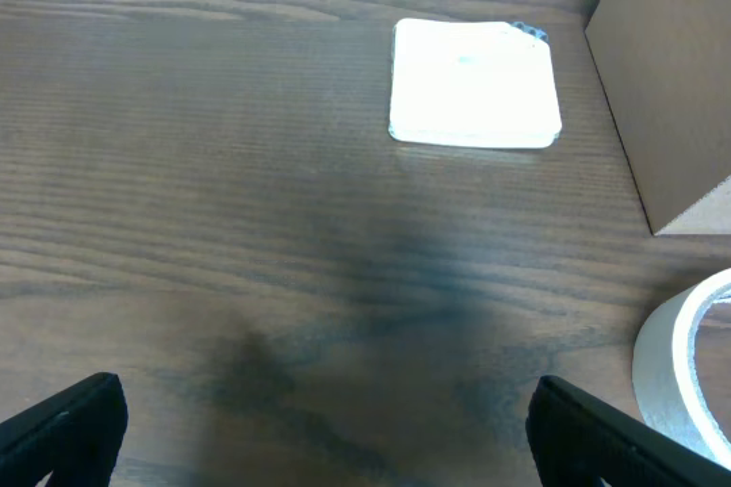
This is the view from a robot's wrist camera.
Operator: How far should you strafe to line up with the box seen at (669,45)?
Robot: Right by 14.5 centimetres.
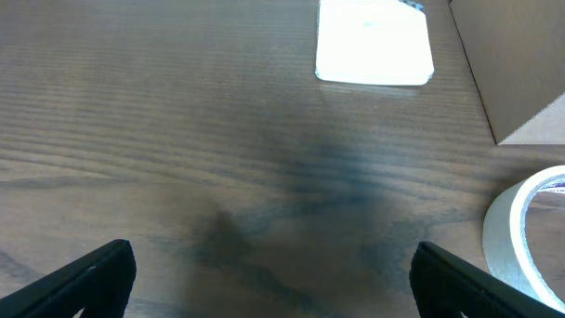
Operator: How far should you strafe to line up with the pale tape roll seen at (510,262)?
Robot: Right by 11.5 centimetres.
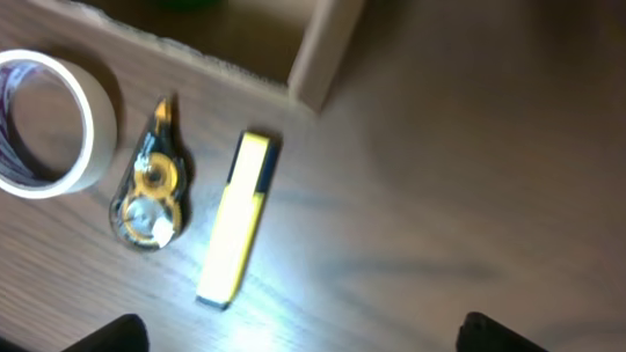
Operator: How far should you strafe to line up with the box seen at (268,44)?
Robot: Left by 2.0 centimetres.
